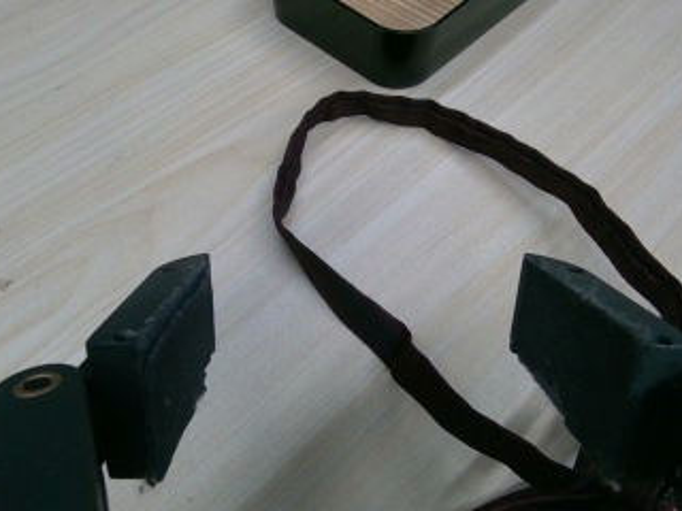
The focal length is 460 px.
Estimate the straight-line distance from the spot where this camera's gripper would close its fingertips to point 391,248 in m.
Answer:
0.065

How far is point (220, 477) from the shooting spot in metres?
0.139

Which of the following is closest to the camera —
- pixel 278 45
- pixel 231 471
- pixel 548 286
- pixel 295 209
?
pixel 548 286

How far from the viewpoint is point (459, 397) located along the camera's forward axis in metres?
0.150

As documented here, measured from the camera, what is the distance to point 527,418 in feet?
0.488

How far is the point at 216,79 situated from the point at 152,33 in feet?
0.169

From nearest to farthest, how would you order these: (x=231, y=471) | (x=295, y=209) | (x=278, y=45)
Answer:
(x=231, y=471) → (x=295, y=209) → (x=278, y=45)

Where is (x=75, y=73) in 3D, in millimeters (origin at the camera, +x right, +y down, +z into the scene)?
(-129, -89, 220)

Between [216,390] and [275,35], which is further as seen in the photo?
[275,35]

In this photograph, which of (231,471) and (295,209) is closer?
(231,471)

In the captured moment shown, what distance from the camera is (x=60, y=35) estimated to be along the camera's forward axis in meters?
0.233

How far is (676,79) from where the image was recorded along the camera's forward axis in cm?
22.0

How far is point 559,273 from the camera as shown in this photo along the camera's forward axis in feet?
0.299

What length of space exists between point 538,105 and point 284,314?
0.149 metres

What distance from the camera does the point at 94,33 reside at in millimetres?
233

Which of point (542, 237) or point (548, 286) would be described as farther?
point (542, 237)

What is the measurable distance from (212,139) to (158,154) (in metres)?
0.024

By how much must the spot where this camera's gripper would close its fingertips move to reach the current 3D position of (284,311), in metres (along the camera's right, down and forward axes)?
(-0.026, 0.013, 0.050)

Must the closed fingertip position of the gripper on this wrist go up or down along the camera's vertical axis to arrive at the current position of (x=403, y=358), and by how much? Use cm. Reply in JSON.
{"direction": "down", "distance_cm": 2.7}

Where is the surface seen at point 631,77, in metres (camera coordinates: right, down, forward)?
(0.136, -0.084, 0.221)

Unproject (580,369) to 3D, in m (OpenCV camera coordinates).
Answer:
(0.042, 0.020, 0.083)

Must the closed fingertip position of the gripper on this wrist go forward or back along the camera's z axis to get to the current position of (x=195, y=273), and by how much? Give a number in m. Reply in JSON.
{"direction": "back", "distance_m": 0.029}

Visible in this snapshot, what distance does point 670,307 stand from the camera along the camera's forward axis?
0.532 ft

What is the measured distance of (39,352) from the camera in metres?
0.156

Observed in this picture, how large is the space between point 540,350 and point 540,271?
0.053ft

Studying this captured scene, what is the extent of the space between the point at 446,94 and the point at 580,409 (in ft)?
0.544

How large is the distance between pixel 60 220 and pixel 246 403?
0.353 ft
